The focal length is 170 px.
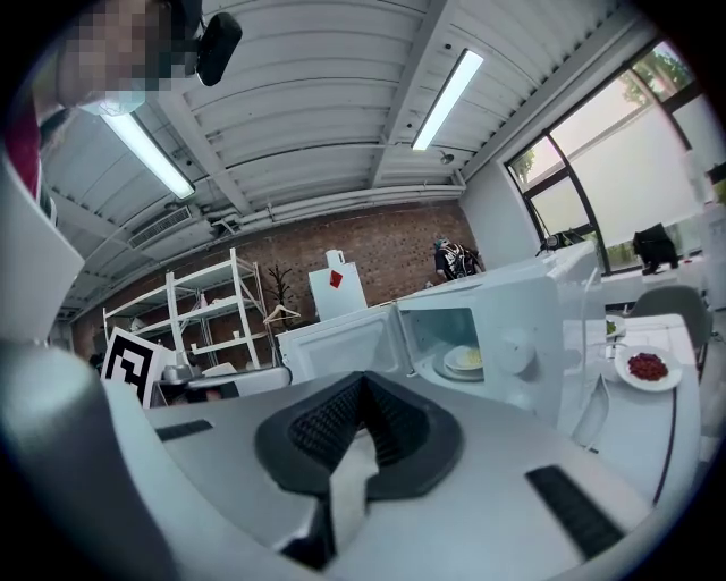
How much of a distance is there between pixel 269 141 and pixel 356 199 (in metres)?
1.292

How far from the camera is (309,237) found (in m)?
2.300

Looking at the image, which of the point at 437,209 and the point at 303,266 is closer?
the point at 303,266

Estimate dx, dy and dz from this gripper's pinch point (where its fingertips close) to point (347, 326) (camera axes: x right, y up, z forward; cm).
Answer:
(-2.9, -4.3, 33.3)

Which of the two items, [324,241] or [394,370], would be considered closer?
[394,370]

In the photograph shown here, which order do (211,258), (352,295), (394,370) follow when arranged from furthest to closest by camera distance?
(211,258) > (352,295) > (394,370)

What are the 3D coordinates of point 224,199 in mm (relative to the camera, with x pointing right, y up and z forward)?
(-1712, 1128, 1649)

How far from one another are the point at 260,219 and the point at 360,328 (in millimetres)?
2261

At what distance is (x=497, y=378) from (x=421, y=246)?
2.582 metres

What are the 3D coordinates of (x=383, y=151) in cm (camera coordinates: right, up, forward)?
(24.9, 151.9, 157.7)

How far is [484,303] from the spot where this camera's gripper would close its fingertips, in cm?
18.1

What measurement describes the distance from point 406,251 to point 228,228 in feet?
8.337

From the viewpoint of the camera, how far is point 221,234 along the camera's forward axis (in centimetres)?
198.5

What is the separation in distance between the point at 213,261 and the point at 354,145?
2.425 metres

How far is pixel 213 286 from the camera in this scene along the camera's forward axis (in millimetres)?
2005

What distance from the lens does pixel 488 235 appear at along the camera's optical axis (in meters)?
2.477

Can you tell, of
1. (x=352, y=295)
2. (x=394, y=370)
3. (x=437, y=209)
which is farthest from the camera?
(x=437, y=209)

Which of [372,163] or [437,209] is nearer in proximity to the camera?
[372,163]

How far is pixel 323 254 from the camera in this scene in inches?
90.65

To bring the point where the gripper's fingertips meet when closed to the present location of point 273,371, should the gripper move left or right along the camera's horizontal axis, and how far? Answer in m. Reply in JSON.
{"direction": "left", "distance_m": 0.078}

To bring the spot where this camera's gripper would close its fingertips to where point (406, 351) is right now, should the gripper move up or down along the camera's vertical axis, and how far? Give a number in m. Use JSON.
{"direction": "down", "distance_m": 0.123}

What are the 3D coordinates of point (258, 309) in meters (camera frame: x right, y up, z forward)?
(-1.367, -0.263, 2.063)

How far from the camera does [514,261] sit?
214.0 centimetres

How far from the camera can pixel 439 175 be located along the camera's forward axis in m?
2.489

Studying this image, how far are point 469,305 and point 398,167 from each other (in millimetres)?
2654

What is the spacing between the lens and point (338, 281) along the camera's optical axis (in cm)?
169.5

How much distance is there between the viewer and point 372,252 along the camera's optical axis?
2.404m
